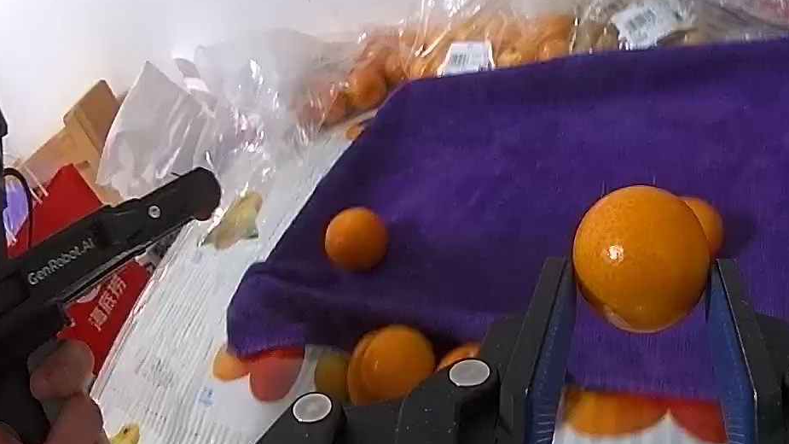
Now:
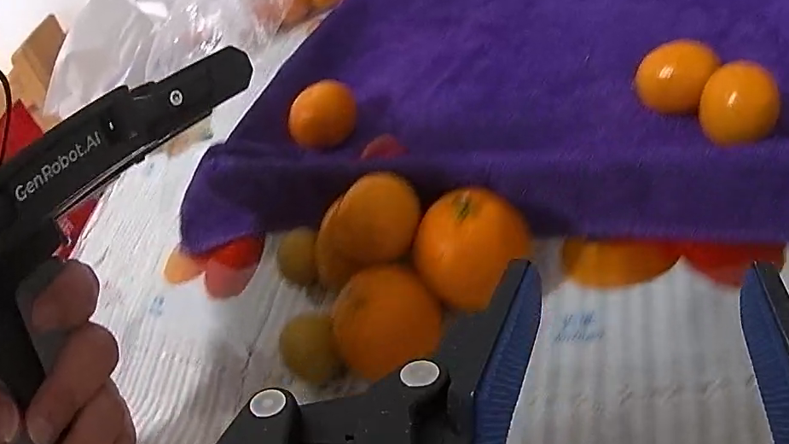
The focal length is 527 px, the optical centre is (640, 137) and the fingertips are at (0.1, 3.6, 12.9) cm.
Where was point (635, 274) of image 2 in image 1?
[625, 426]
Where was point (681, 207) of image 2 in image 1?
[672, 365]
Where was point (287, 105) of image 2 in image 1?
[323, 226]
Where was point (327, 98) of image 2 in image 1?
[358, 224]
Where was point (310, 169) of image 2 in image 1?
[344, 293]
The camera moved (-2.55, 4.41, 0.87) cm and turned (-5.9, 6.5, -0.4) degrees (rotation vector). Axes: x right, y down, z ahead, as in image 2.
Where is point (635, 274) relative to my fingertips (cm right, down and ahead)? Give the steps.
In image 1: (625, 426)
Lens distortion: too large to triangulate
Estimated depth ≈ 18.6 cm
Right of the camera = (x − centre x) × depth ÷ focal length = (635 − 640) × 18.6 ÷ 527 = -0.2 cm
Down from the camera = (y − centre y) × depth ÷ focal length = (274 − 137) × 18.6 ÷ 527 = 4.8 cm
From the fingertips = (right, down, depth) − fingertips = (-0.2, 4.8, 18.6) − (0.1, 3.6, 12.9) = (-0.3, 1.2, 5.7) cm
Is that point where the fingertips would close? no
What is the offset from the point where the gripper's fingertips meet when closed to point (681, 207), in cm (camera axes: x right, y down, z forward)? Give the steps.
In image 1: (672, 365)
Lens distortion: too large to triangulate
Estimated depth ≈ 18.2 cm
Right of the camera = (x − centre x) × depth ÷ focal length = (681 − 640) × 18.2 ÷ 527 = 1.4 cm
Down from the camera = (y − centre y) × depth ÷ focal length = (207 − 137) × 18.2 ÷ 527 = 2.4 cm
From the fingertips = (right, down, depth) − fingertips = (1.4, 2.4, 18.2) − (0.1, 3.6, 12.9) = (1.3, -1.2, 5.3) cm
Is that point where the fingertips would close? no
